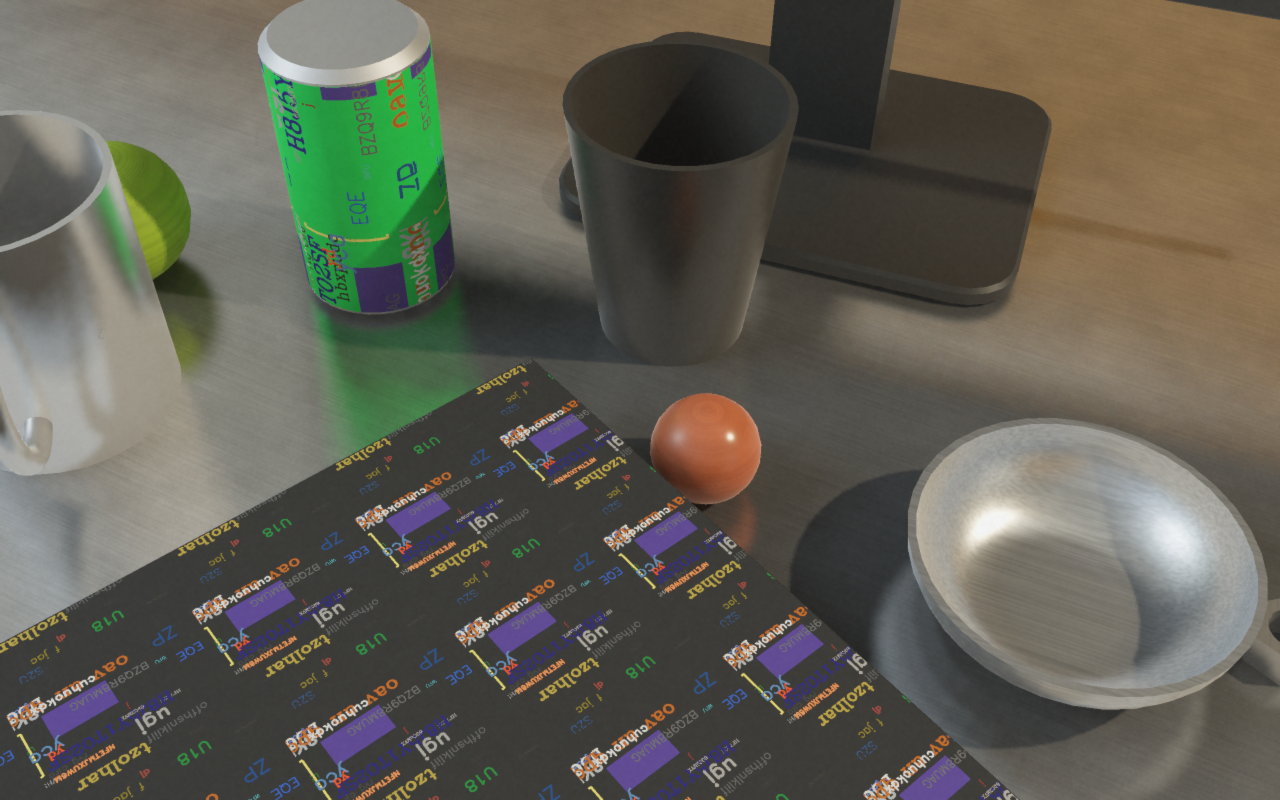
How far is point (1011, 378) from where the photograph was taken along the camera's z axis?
554 mm

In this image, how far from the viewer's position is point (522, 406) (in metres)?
0.480

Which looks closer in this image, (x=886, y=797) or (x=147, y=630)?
(x=886, y=797)

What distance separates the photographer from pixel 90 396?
49.3 cm

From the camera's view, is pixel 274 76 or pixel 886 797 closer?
pixel 886 797

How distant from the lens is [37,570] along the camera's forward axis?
47.8cm

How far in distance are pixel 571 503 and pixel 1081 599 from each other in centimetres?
18.5

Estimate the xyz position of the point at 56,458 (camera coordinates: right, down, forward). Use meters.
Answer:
(-0.224, 0.022, 0.505)

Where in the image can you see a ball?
(706,448)

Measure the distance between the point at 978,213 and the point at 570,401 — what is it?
0.802ft

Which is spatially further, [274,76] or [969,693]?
[274,76]

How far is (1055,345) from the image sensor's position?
569 mm

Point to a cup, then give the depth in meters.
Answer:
[677,218], 0.488 meters

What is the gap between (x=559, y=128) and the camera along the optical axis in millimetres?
679

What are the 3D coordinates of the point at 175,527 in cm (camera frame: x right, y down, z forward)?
(-17.3, 4.8, 49.2)

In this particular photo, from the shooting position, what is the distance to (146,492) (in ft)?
1.654

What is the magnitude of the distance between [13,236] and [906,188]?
0.394 metres

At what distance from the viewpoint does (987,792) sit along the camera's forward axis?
1.231 feet

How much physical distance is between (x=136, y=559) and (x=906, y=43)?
0.497m
